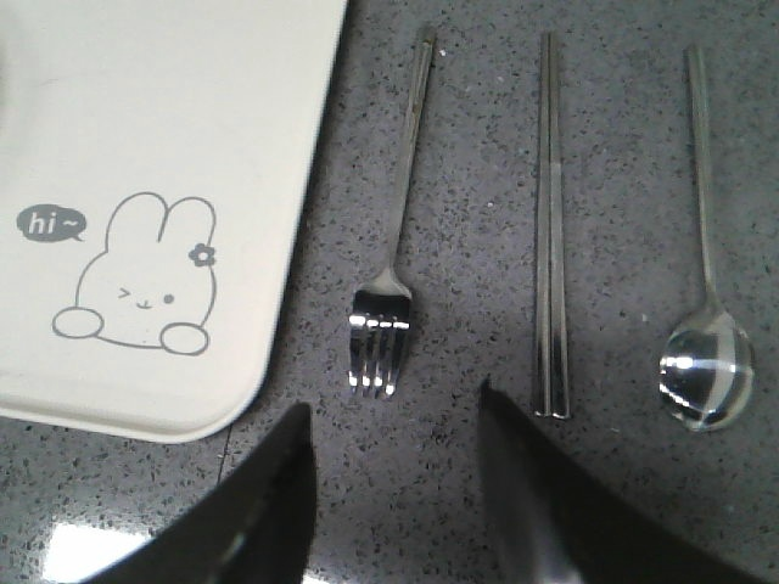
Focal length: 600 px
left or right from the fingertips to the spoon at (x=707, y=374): right
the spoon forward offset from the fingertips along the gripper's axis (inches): 4.6
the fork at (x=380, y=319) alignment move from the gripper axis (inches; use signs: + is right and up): -0.2, -1.2
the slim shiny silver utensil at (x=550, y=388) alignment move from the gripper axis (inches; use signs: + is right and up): +2.5, -2.2
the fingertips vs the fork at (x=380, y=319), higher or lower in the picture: lower
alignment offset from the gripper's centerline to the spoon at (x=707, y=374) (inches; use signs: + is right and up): +4.9, -2.0
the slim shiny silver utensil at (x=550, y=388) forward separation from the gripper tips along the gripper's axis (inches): 4.5
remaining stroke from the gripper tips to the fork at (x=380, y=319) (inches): 4.8
